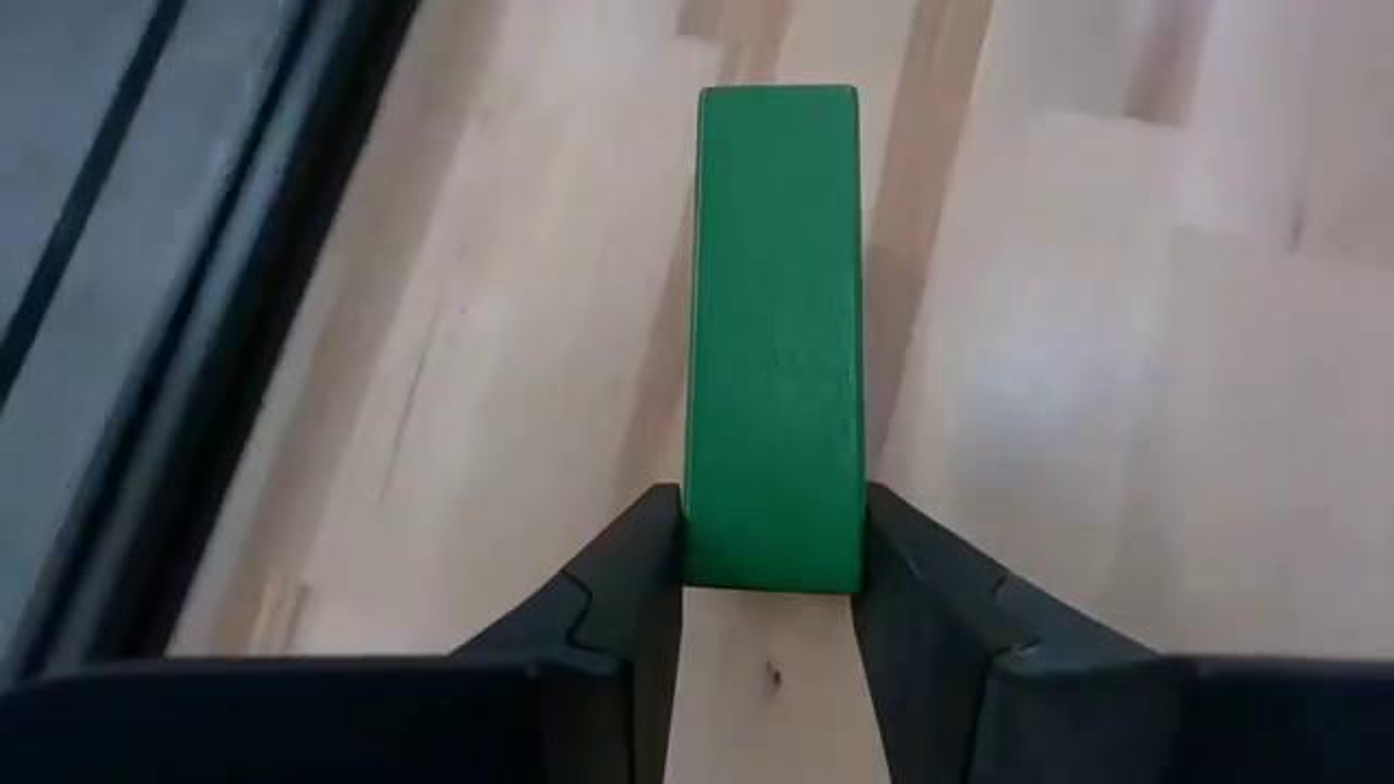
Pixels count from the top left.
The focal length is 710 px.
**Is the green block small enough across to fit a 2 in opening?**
Yes

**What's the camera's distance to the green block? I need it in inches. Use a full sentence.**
The image puts the green block at a depth of 3.5 in.

